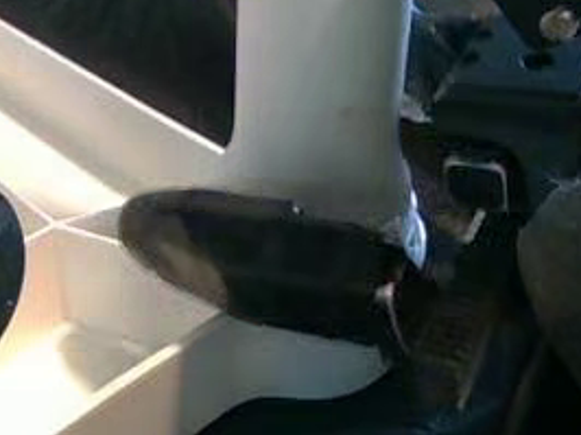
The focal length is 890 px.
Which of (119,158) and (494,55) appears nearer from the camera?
(494,55)

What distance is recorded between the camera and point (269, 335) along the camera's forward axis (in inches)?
8.17

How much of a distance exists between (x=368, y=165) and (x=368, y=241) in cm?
2.2

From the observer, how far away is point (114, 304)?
8.51 inches

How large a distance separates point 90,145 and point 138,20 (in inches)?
3.20

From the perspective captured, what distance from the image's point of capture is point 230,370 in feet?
0.685

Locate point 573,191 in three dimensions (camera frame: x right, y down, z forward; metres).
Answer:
(0.030, -0.003, 0.098)

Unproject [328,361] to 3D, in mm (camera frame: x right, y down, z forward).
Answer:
(9, 34, 214)

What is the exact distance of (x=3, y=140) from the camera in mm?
277

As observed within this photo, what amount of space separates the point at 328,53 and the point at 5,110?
15.1 centimetres

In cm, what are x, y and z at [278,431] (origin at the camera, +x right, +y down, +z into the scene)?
(-0.3, 5.0, 21.1)

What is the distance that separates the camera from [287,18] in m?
0.177

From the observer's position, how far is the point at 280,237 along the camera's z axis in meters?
0.188

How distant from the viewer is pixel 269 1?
178 mm

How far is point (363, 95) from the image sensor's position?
18.7cm

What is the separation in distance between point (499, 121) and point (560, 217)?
9.1cm

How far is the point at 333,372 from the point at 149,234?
55mm

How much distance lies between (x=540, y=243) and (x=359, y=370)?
12.1 cm

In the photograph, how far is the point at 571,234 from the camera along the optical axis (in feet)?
0.317
